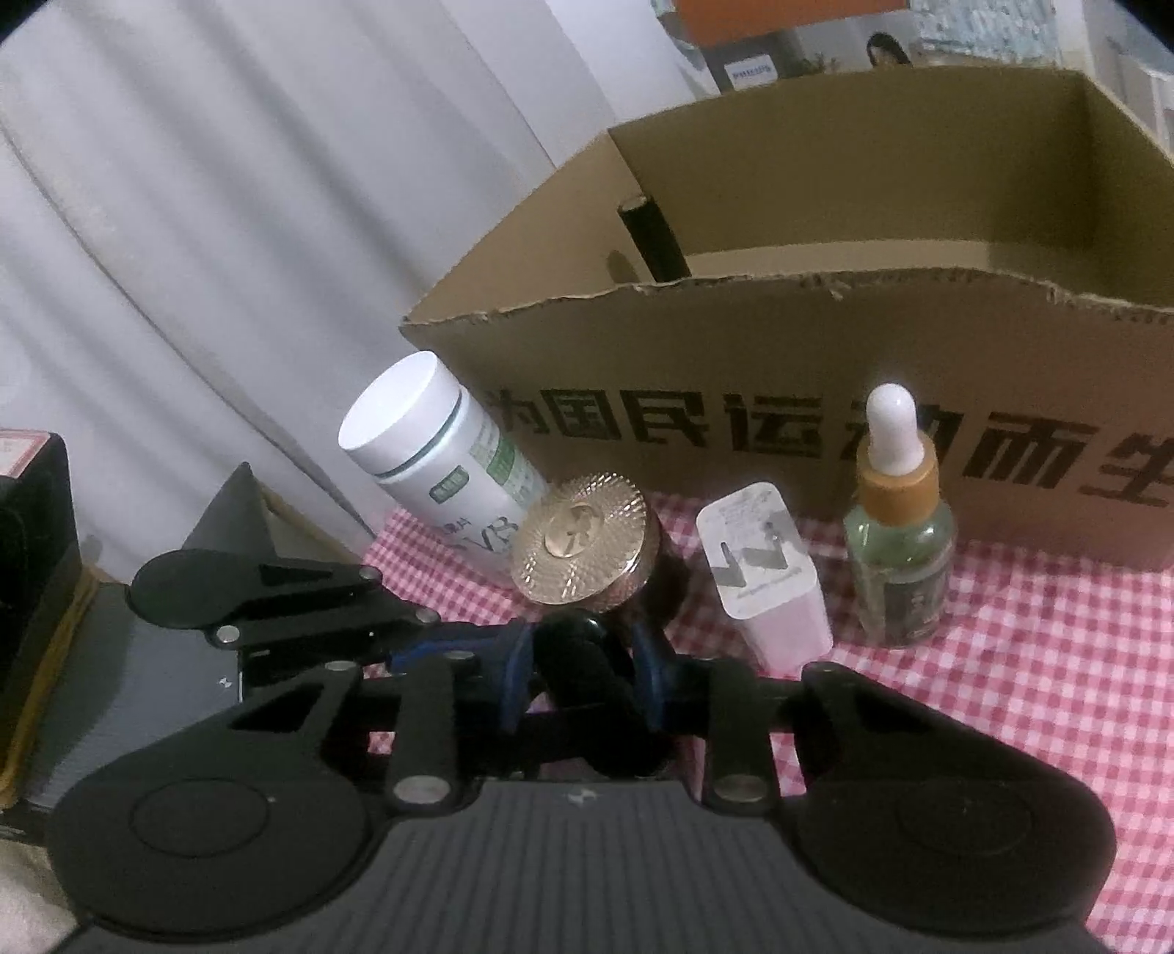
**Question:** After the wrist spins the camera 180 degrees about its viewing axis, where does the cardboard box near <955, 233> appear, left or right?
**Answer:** Left

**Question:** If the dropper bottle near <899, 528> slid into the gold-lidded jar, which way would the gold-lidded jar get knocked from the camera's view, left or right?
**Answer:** Left

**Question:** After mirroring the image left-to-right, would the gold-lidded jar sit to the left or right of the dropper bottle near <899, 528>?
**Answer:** Right

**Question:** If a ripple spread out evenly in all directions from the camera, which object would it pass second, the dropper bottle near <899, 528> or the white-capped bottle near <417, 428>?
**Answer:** The white-capped bottle

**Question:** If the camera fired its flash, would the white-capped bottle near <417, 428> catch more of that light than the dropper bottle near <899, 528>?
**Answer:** No

